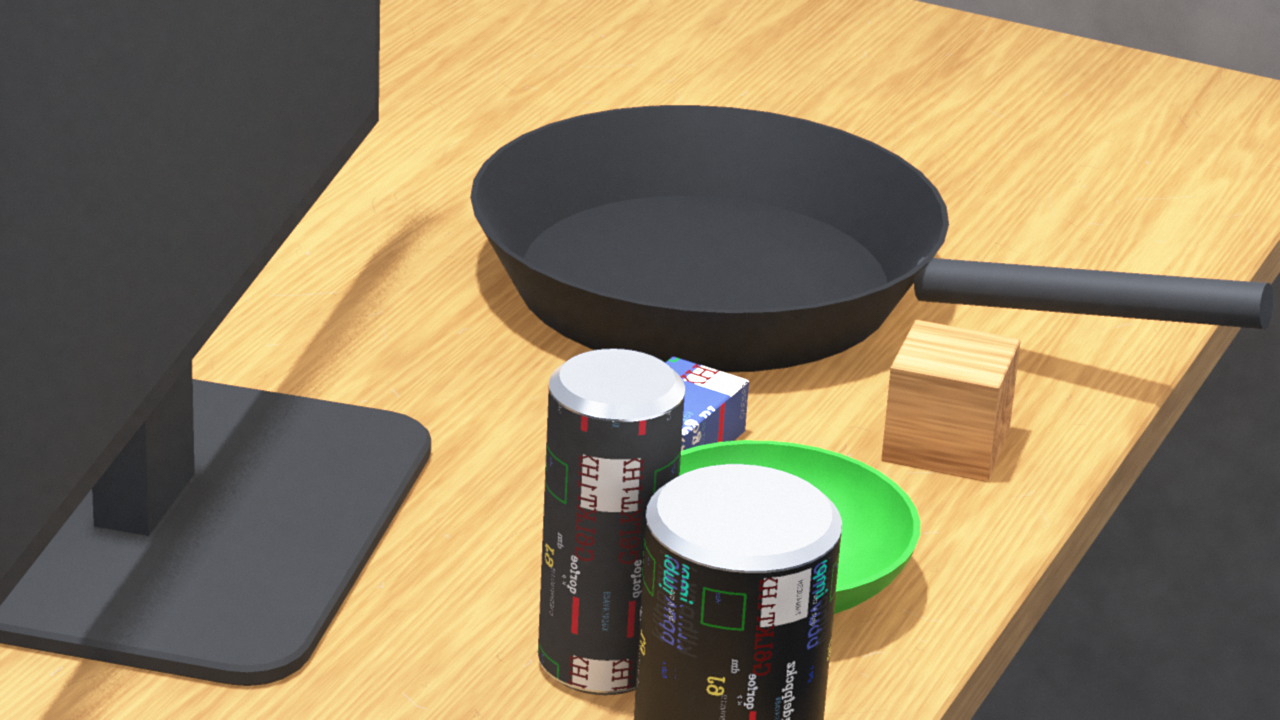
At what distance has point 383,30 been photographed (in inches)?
72.63

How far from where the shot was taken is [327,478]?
1.366m

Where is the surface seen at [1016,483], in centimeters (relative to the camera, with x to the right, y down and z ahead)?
(17.1, 5.6, 141.2)

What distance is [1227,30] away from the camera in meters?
1.847

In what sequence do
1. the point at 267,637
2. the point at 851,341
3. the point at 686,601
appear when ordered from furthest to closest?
1. the point at 851,341
2. the point at 267,637
3. the point at 686,601

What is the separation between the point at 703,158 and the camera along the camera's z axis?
1.655 meters

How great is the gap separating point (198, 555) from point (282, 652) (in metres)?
0.082

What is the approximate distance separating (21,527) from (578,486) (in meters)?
0.212

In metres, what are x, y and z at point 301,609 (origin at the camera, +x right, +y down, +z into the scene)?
(-0.139, 0.102, 1.273)

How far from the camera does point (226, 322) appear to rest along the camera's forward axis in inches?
59.49

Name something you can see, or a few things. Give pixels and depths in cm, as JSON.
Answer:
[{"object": "pan", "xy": [763, 241], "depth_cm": 161.0}, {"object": "block", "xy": [950, 400], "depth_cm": 139.8}]

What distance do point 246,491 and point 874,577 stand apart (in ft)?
0.922

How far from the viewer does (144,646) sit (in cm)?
124.4

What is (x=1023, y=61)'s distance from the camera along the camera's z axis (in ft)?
6.076

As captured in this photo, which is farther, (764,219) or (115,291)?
(764,219)

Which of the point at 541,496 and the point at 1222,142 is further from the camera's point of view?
the point at 1222,142

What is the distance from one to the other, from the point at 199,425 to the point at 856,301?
0.315 m

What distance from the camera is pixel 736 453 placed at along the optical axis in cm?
136.7
